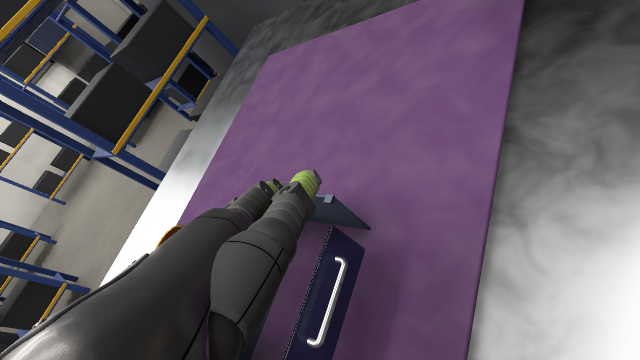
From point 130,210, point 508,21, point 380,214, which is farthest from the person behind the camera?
point 130,210

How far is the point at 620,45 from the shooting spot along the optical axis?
0.945ft

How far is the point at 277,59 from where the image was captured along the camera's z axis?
0.698m

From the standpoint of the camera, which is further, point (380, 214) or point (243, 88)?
point (243, 88)

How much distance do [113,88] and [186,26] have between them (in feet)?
1.882

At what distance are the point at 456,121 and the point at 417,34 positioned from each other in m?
0.187

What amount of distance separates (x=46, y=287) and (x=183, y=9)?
2.372 metres

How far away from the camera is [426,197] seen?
0.314 meters

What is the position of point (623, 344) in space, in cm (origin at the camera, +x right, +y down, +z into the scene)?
(18.9, 10.2, 19.5)

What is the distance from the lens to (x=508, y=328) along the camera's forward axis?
23.2 centimetres

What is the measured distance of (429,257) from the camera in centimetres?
28.2

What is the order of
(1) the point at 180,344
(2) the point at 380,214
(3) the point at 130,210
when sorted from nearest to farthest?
(1) the point at 180,344, (2) the point at 380,214, (3) the point at 130,210

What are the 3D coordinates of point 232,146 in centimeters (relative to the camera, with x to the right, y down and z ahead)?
(-17.1, -6.5, 61.3)

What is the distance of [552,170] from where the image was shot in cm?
26.8

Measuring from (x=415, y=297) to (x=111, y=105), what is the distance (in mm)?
1772

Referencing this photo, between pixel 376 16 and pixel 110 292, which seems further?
pixel 376 16

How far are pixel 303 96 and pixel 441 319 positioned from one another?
0.416m

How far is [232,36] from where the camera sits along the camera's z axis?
2095mm

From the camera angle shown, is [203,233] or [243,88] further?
[243,88]

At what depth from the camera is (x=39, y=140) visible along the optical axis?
17.118 feet

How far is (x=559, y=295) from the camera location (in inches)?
8.84

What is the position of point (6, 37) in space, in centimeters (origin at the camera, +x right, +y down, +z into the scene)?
(-121.6, -55.3, 121.5)

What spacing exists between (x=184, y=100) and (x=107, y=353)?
3289 millimetres
